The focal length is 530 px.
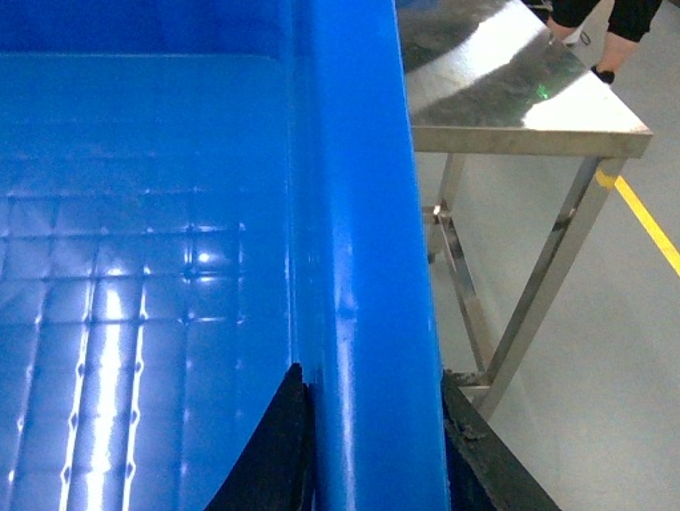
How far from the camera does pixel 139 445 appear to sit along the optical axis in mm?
206

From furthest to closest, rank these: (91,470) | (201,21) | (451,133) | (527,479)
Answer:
(451,133), (201,21), (91,470), (527,479)

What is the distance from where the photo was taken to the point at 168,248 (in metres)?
0.241

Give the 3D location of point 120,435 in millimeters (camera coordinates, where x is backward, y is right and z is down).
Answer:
(-207, -87, 72)

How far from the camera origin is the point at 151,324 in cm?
22.9

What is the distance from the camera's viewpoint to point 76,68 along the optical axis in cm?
27.7

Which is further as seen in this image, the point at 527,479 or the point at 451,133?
the point at 451,133

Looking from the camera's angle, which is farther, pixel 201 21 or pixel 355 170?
pixel 201 21

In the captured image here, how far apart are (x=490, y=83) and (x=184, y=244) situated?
69.6 centimetres

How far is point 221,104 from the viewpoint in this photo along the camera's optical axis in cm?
27.2

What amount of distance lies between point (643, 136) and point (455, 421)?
0.767 meters

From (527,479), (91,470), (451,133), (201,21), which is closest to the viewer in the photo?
(527,479)

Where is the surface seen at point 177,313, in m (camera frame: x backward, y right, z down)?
(-0.231, -0.071, 0.025)

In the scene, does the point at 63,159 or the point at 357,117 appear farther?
the point at 63,159

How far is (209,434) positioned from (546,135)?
0.656 meters

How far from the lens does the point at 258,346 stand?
22.5 cm

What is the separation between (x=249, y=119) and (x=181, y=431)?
15.4cm

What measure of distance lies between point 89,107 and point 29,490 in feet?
0.585

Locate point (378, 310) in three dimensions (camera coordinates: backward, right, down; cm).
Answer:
(-7.7, 0.6, 0.8)

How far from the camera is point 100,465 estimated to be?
0.661ft

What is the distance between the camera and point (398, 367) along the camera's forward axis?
2.92 inches

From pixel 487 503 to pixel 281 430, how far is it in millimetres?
29

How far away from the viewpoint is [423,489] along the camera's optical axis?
0.226 feet
